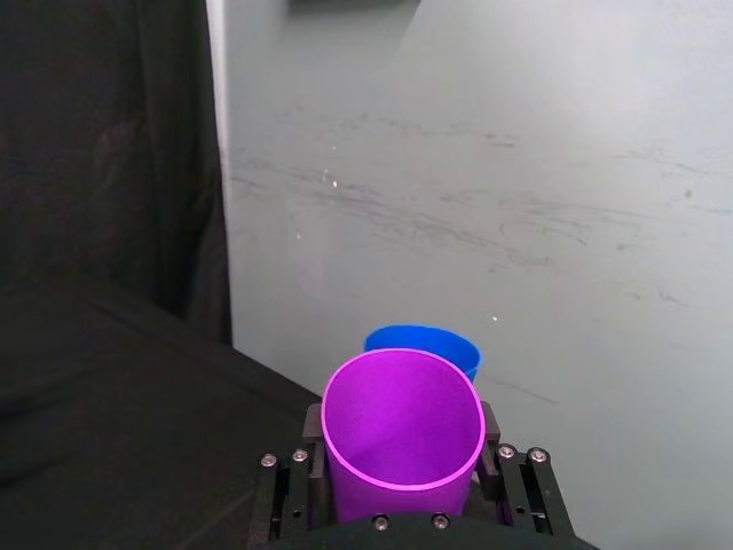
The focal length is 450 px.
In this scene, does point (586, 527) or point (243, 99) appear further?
point (243, 99)

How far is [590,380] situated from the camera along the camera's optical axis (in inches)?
22.81

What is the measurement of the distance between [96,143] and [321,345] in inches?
21.11

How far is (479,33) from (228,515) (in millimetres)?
601

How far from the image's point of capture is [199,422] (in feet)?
1.45

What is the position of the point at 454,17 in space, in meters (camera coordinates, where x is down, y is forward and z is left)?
(-0.341, 0.591, -0.117)

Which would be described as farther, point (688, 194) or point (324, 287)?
point (324, 287)

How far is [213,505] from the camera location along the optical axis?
350 mm

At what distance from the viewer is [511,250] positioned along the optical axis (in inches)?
23.99

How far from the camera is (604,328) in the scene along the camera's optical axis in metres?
0.56

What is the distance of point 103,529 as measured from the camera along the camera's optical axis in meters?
0.32

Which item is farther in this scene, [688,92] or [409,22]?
[409,22]

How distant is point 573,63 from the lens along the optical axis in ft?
1.69

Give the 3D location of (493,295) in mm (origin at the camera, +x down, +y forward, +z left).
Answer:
(27, 641, -181)

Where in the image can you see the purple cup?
(401, 435)

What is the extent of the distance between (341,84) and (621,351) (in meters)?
0.57

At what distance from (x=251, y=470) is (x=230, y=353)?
20.8 centimetres

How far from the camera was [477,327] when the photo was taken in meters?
0.67
